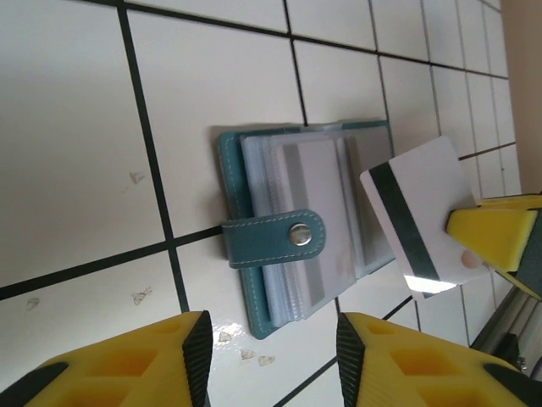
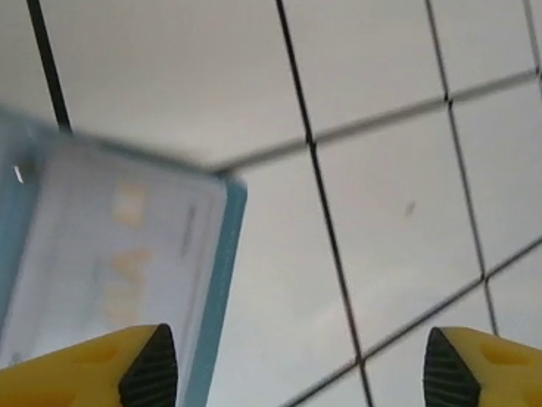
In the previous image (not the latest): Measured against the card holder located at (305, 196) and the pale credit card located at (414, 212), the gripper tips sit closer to the card holder.
